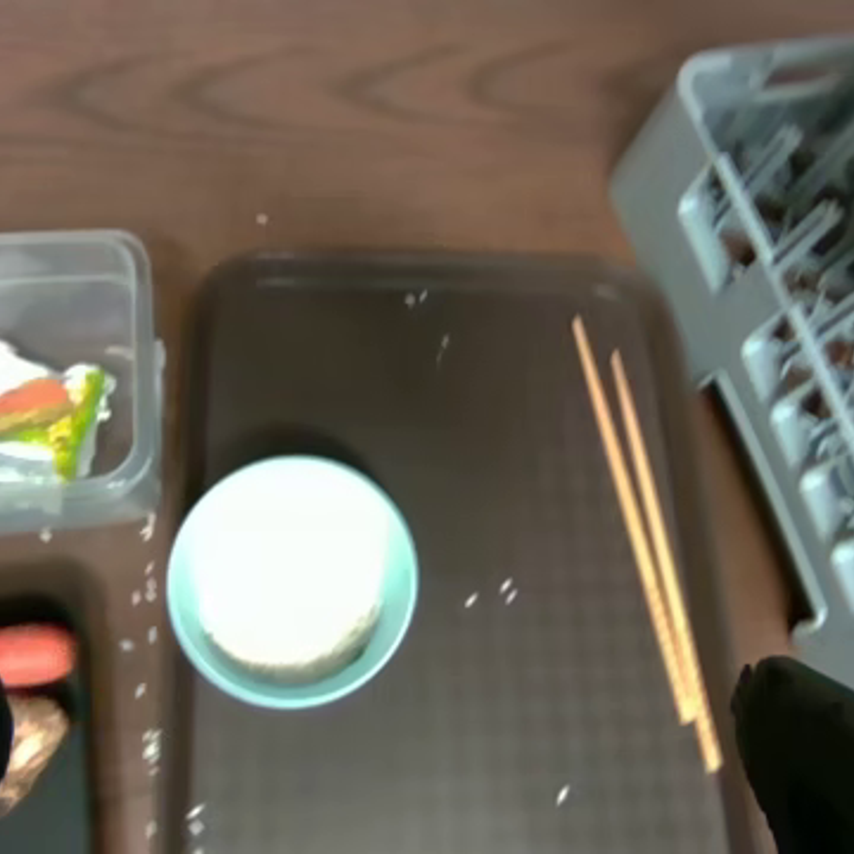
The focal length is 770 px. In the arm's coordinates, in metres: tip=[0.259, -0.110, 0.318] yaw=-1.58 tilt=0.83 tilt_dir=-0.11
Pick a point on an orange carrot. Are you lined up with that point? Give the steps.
Orange carrot: at (24, 651)
Spot straight below the gripper: (303, 718)
Gap right in the image ≈ -0.136 m
Gap up in the image ≈ 0.029 m
Image right, in the arm's axes = (cos(yaw), sin(yaw)) = (cos(-1.58), sin(-1.58)) = (-0.009, -1.000)
Image up, in the arm's axes = (-sin(yaw), cos(yaw)) = (1.000, -0.009)
Move = gap right × image right + gap up × image up = -0.136 × (-0.009, -1.000) + 0.029 × (1.000, -0.009) = (0.030, 0.136) m
Goal = tip + move = (0.259, -0.110) + (0.030, 0.136) = (0.289, 0.026) m
Length of the move = √(0.030² + 0.136²) = 0.139 m
Lined up (within 0.02 m)? 0.139 ≥ 0.02, so no
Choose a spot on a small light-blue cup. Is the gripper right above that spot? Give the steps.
Small light-blue cup: at (300, 475)
Spot straight below the gripper: (303, 718)
Gap right in the image ≈ -0.008 m
Gap up in the image ≈ 0.118 m
Image right, in the arm's axes = (cos(yaw), sin(yaw)) = (cos(-1.58), sin(-1.58)) = (-0.009, -1.000)
Image up, in the arm's axes = (-sin(yaw), cos(yaw)) = (1.000, -0.009)
Move = gap right × image right + gap up × image up = -0.008 × (-0.009, -1.000) + 0.118 × (1.000, -0.009) = (0.118, 0.007) m
Goal = tip + move = (0.259, -0.110) + (0.118, 0.007) = (0.377, -0.103) m
Length of the move = √(0.118² + 0.007²) = 0.118 m
Lined up (within 0.02 m)? 0.118 ≥ 0.02, so no
